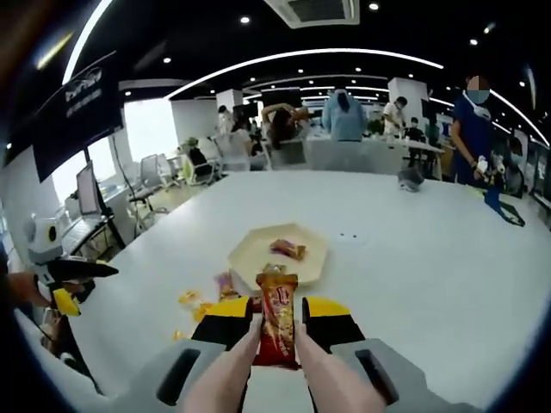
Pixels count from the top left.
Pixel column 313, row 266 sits 35 cm from the camera.
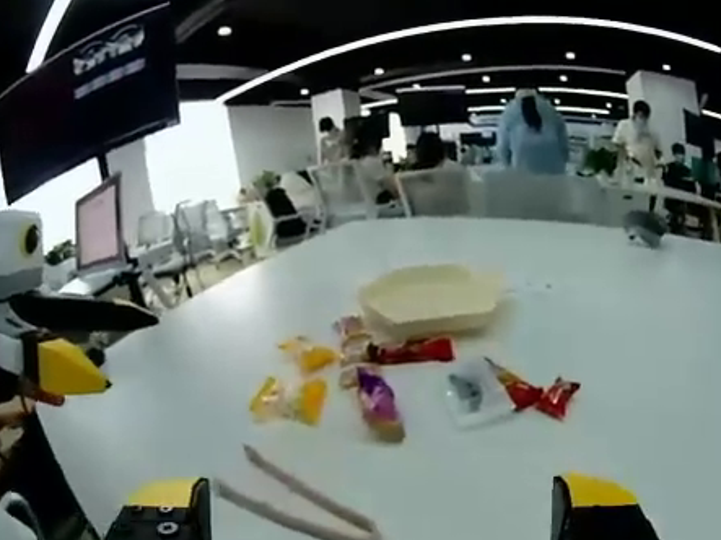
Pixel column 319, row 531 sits 18 cm from the camera.
